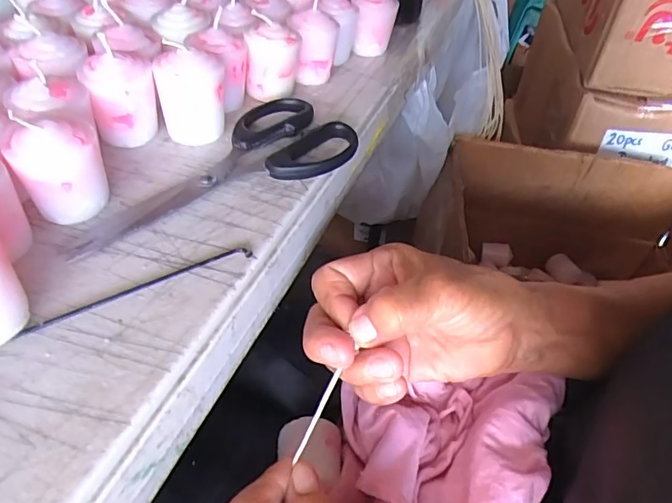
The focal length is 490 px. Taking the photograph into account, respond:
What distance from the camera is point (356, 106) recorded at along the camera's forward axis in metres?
0.34

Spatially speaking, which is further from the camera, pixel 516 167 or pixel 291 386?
pixel 516 167

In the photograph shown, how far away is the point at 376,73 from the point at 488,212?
0.42 metres

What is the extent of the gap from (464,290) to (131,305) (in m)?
0.15

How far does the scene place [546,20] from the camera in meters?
0.89

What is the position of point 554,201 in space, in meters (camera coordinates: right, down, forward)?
(0.326, -0.075, 0.725)

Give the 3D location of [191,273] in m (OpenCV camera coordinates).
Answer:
(-0.067, 0.010, 0.225)

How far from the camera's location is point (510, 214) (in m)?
0.75

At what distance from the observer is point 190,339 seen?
20.1cm

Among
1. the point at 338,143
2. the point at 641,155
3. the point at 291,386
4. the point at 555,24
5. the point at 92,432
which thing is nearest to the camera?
the point at 92,432

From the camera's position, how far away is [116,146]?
288 millimetres

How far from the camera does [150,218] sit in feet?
0.81

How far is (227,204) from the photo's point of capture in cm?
26.0

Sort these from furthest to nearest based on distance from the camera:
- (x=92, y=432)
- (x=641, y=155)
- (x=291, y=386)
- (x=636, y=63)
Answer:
1. (x=641, y=155)
2. (x=636, y=63)
3. (x=291, y=386)
4. (x=92, y=432)

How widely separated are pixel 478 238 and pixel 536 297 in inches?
21.86

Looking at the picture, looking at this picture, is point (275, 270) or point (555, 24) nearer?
point (275, 270)

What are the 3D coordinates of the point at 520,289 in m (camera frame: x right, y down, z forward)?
(0.095, 0.019, 0.250)

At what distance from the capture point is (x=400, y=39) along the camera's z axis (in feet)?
1.43

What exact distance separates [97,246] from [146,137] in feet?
0.29

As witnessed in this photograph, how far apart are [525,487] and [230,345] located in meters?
0.16

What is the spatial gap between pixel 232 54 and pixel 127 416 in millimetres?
221

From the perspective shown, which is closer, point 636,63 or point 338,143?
point 338,143

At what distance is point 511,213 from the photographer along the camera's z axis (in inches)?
29.68
